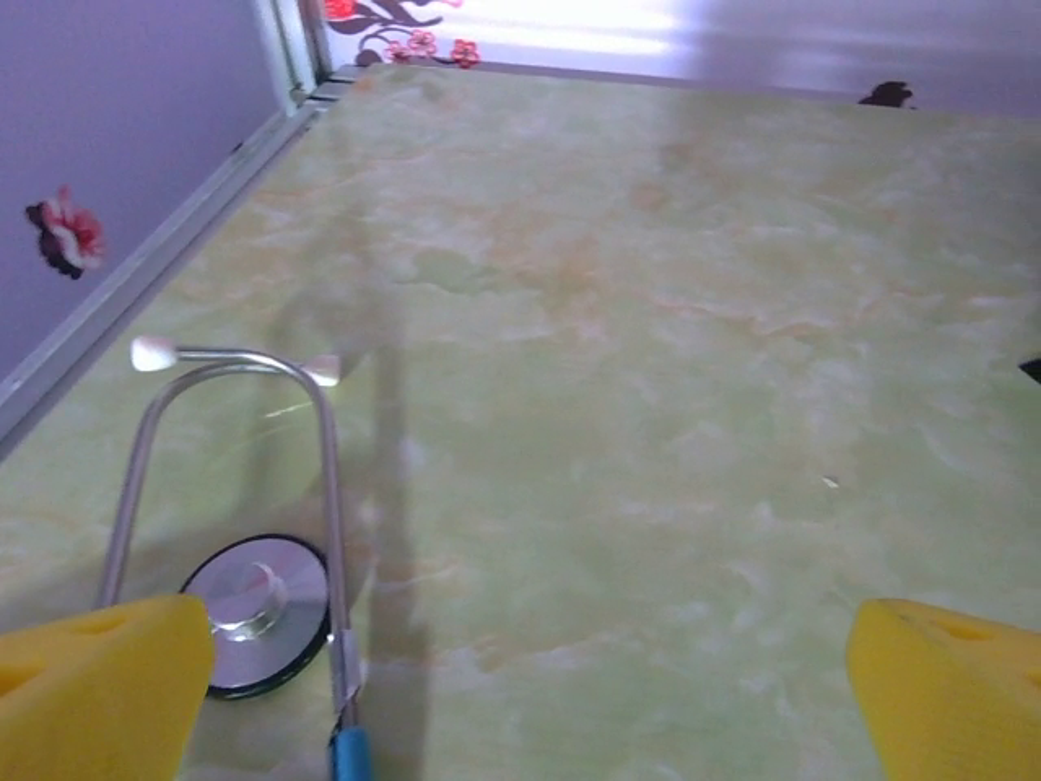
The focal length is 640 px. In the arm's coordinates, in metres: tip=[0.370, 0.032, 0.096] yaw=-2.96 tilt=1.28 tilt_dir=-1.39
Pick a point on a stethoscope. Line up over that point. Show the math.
Stethoscope: at (329, 490)
Spot straight below the gripper: (524, 748)
Error right in the image ≈ -0.062 m
Error up in the image ≈ 0.070 m
Image right, in the arm's axes = (cos(yaw), sin(yaw)) = (cos(-2.96), sin(-2.96)) = (-0.984, -0.181)
Image up, in the arm's axes = (-sin(yaw), cos(yaw)) = (0.181, -0.984)
Move = error right × image right + error up × image up = -0.062 × (-0.984, -0.181) + 0.070 × (0.181, -0.984) = (0.074, -0.058) m
New position = tip + move = (0.370, 0.032) + (0.074, -0.058) = (0.444, -0.026) m
Distance to move = √(0.074² + (-0.058)²) = 0.094 m
Lined up to begin with (within 0.02 m)? 0.094 ≥ 0.02, so no
